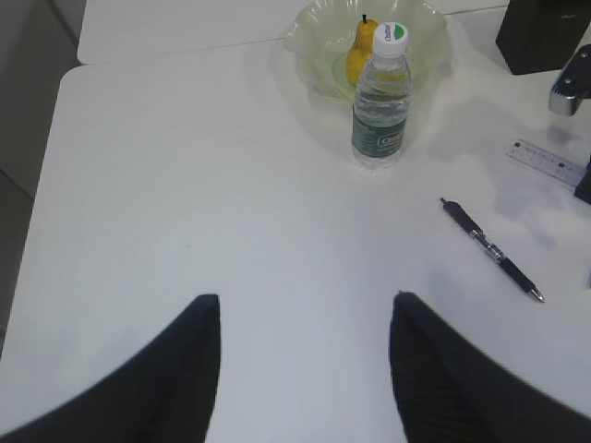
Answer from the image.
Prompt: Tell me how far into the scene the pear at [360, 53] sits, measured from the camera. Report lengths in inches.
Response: The pear at [360, 53] appears at a camera distance of 22.9 in.

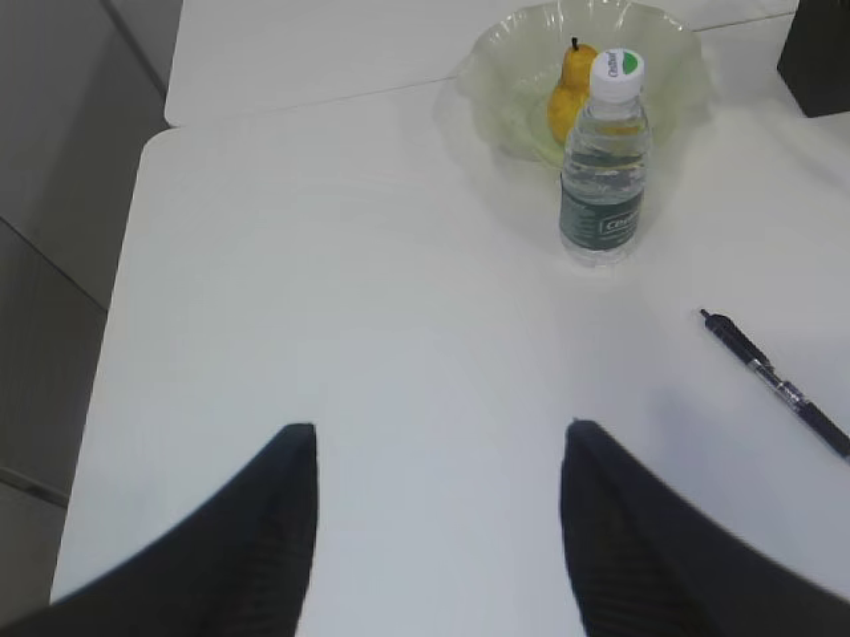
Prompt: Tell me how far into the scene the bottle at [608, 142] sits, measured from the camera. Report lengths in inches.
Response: The bottle at [608, 142] appears at a camera distance of 16.8 in.

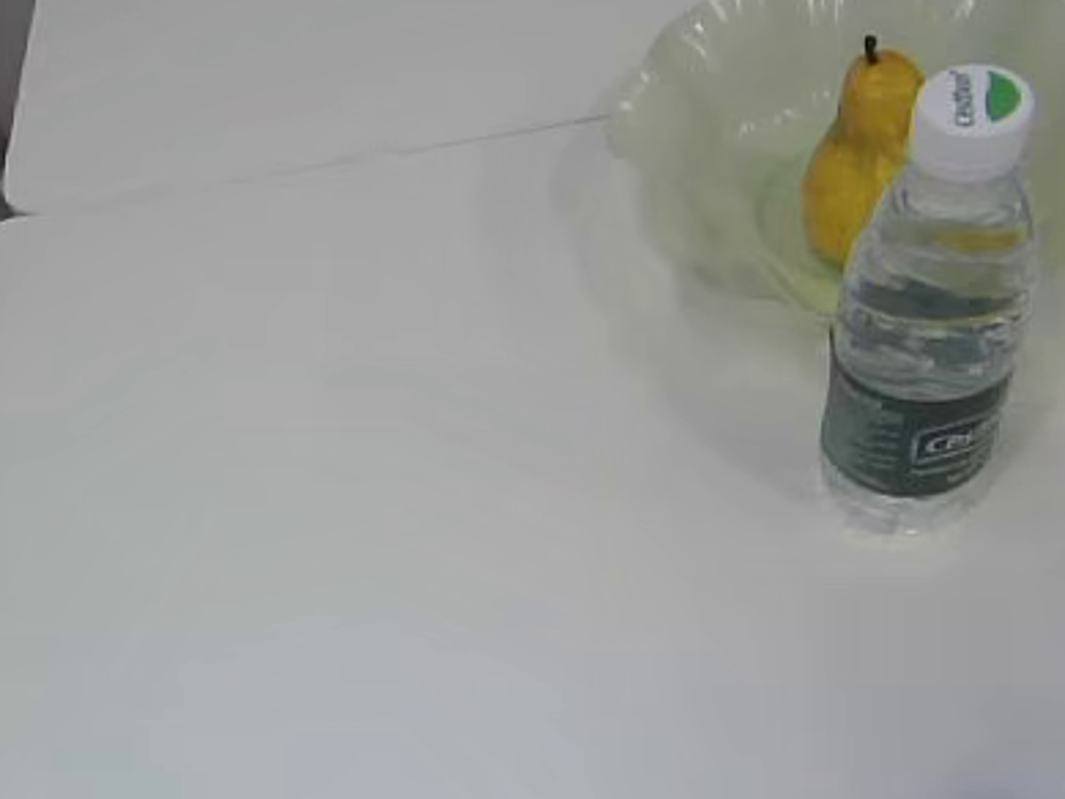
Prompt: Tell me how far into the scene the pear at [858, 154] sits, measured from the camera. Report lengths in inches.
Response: The pear at [858, 154] appears at a camera distance of 21.3 in.

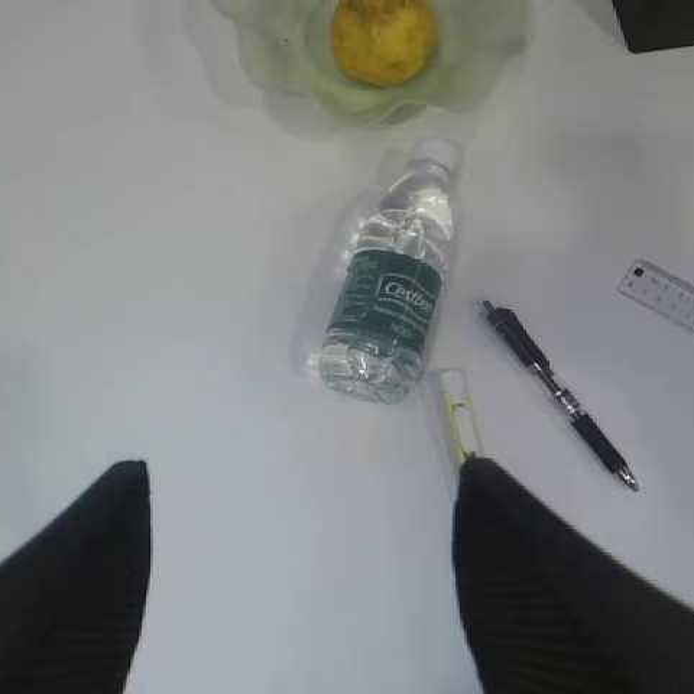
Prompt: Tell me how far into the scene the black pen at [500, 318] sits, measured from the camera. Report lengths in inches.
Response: The black pen at [500, 318] appears at a camera distance of 18.5 in.

